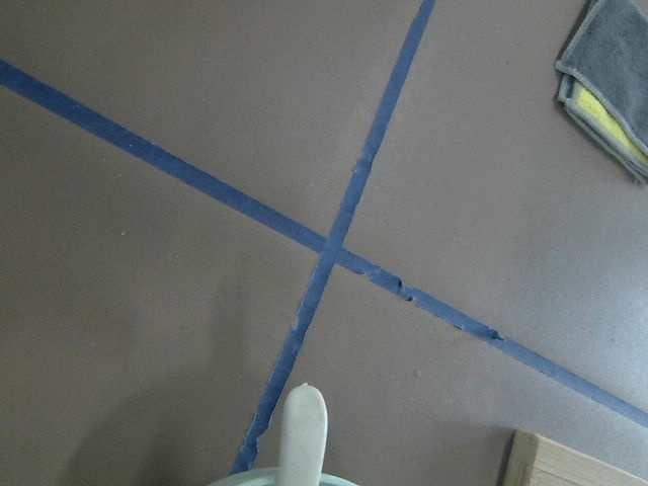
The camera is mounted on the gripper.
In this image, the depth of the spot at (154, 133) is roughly 22.8 centimeters.
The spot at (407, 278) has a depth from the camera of 28.1 centimeters.
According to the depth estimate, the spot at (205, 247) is 23.3 centimeters from the camera.
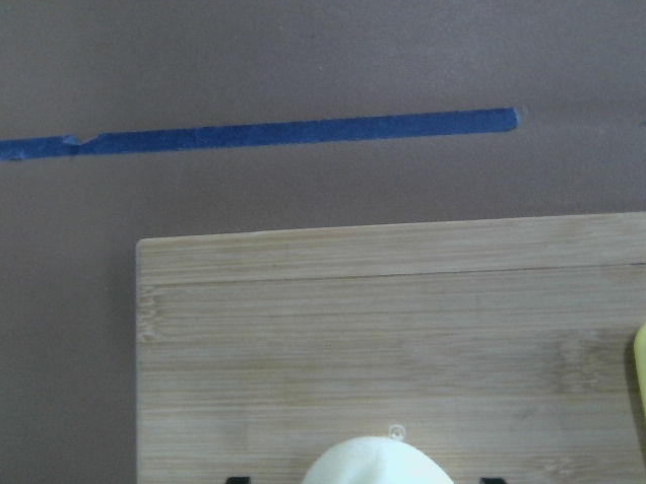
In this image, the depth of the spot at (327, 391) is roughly 18.2 centimeters.
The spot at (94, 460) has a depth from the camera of 20.6 centimeters.
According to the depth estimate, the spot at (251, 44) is 21.4 centimeters from the camera.
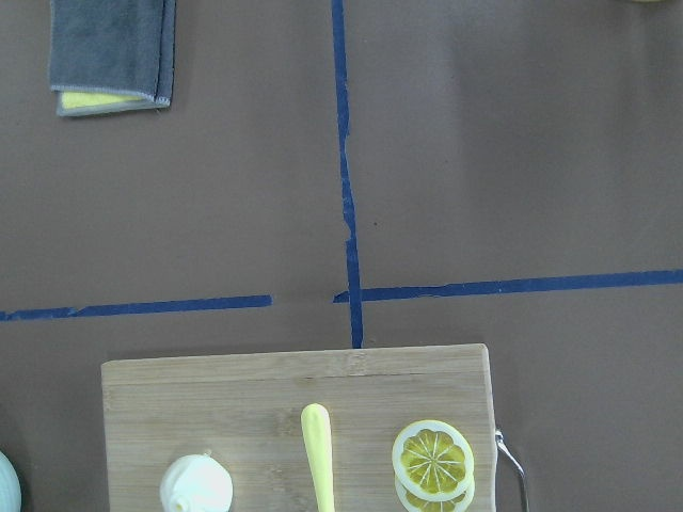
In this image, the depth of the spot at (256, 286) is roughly 42.4 centimeters.
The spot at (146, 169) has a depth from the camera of 45.0 centimeters.
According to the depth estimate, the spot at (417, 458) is 36.5 centimeters from the camera.
